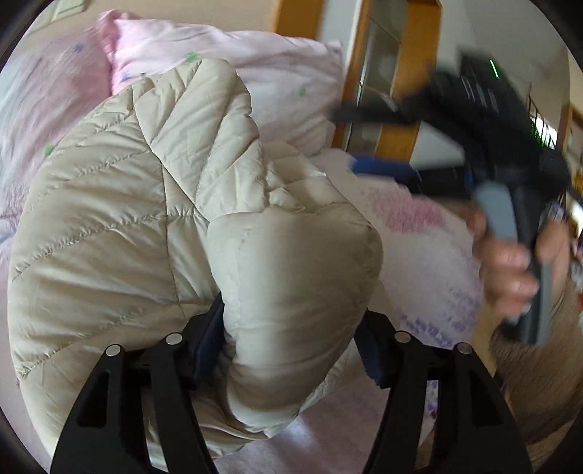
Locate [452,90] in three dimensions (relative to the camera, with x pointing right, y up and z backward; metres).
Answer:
(0.095, 0.086, -0.084)

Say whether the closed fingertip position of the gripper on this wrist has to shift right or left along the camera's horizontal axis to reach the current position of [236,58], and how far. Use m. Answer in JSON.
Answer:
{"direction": "left", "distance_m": 0.095}

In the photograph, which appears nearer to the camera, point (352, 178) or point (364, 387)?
point (364, 387)

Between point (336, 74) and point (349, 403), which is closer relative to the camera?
point (349, 403)

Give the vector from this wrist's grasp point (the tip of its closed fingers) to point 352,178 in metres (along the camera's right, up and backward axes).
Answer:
(0.149, 0.177, -0.380)

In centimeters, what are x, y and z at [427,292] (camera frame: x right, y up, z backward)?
(17.7, -7.1, -24.6)

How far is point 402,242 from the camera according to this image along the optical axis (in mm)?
323

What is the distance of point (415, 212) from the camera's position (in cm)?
43.2

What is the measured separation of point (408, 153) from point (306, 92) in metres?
1.31

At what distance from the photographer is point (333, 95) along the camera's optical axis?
499 millimetres

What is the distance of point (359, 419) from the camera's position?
0.12 metres

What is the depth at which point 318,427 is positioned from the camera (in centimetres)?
11.7

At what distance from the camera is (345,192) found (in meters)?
0.43

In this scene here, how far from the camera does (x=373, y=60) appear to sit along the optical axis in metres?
1.11

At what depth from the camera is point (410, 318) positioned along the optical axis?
0.21 metres

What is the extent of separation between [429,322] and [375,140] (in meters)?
1.63

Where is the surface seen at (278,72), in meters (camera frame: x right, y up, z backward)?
(-0.024, 0.325, -0.356)

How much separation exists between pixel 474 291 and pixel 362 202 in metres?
0.27

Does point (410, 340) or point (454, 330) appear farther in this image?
point (454, 330)

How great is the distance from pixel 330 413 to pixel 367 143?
5.564ft

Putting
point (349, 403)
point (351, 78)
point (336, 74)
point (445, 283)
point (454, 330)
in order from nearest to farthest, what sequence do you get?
point (349, 403) → point (454, 330) → point (445, 283) → point (336, 74) → point (351, 78)

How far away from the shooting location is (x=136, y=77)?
0.810 ft

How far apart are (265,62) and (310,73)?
12.2 centimetres

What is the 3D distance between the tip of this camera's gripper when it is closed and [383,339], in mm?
67

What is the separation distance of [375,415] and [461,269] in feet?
0.98

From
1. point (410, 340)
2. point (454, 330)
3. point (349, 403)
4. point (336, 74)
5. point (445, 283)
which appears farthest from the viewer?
point (336, 74)

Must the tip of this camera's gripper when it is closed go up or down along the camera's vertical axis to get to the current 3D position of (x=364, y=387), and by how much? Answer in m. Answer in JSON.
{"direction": "down", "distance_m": 0.087}
